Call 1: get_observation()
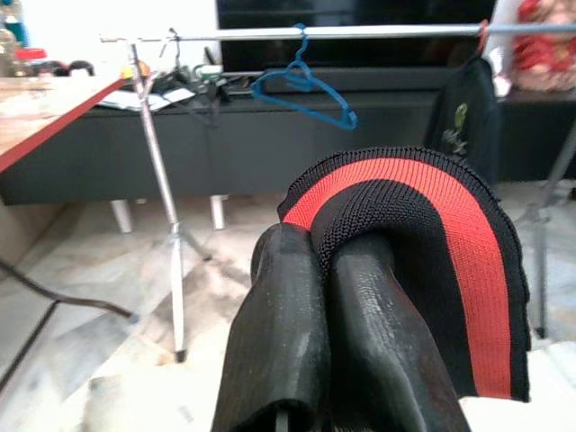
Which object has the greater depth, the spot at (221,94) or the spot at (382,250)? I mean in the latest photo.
the spot at (221,94)
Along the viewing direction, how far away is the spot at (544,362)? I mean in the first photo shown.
106.5 cm
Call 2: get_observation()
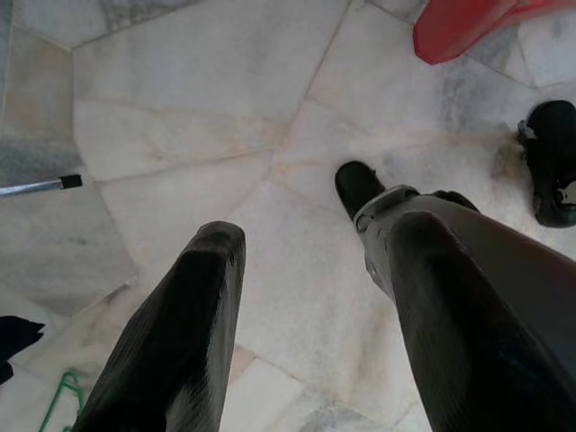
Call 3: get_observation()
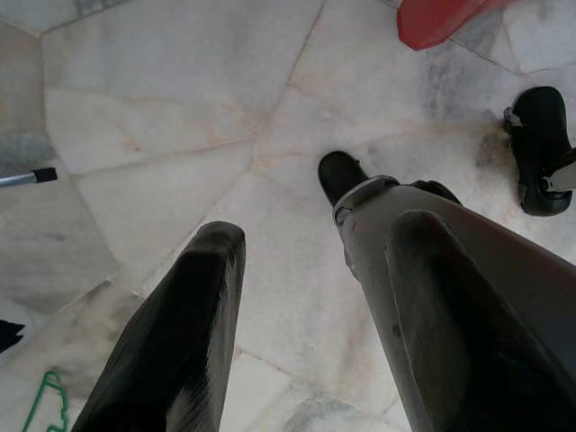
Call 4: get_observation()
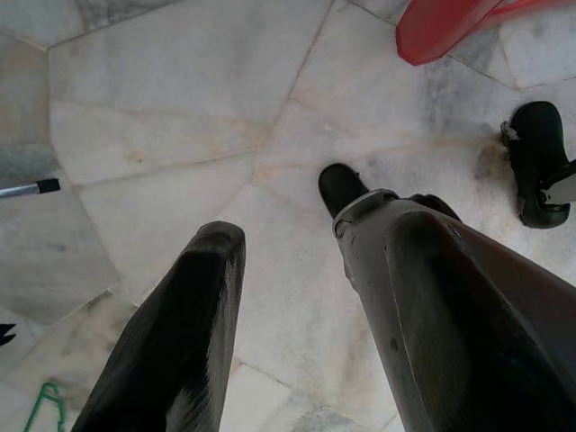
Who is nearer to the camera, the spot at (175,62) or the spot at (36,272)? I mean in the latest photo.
the spot at (175,62)
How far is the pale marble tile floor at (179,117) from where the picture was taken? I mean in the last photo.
61.0 cm
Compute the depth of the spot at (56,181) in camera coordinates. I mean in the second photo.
64.7 cm
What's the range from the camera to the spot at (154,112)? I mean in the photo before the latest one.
60.5 cm
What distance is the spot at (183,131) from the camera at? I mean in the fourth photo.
61.5 cm
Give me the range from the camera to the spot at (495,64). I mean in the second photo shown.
57.3 cm
